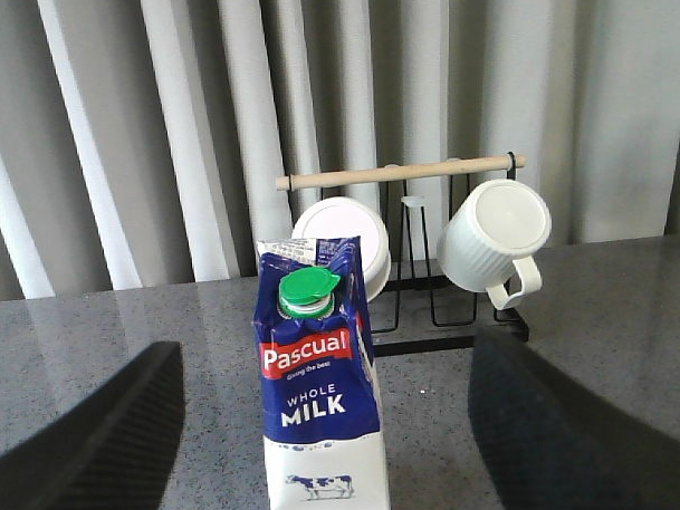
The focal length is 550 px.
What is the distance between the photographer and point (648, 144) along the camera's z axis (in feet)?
2.28

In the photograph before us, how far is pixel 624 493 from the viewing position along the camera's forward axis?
0.07 meters

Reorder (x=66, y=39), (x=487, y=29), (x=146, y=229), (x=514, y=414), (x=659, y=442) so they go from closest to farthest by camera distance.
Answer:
(x=659, y=442), (x=514, y=414), (x=66, y=39), (x=487, y=29), (x=146, y=229)

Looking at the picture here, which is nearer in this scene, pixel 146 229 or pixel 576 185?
pixel 146 229

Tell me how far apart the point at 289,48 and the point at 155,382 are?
53.5 centimetres

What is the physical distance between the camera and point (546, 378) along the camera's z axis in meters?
0.09

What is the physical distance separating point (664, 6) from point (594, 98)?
0.12m

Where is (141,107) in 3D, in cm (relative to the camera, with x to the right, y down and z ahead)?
(-23.6, -17.5, 64.8)

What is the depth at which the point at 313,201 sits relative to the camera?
647 mm

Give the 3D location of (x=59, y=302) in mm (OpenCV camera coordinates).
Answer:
(-351, 60, 696)

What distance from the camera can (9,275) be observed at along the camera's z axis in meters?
0.75

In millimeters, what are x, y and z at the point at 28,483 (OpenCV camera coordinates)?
(-37, 27, 66)

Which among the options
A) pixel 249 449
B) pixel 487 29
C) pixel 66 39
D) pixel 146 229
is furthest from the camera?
pixel 146 229

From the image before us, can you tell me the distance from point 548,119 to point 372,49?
24.0 cm

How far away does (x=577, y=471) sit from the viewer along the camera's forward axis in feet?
0.24

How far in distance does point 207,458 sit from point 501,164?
37.4 cm

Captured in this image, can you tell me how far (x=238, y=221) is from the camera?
70.9 centimetres

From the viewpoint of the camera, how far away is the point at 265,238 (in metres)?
0.70

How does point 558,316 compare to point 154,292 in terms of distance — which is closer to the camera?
point 558,316

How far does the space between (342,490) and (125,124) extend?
497 millimetres

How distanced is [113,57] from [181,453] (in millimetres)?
434

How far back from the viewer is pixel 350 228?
47.1cm
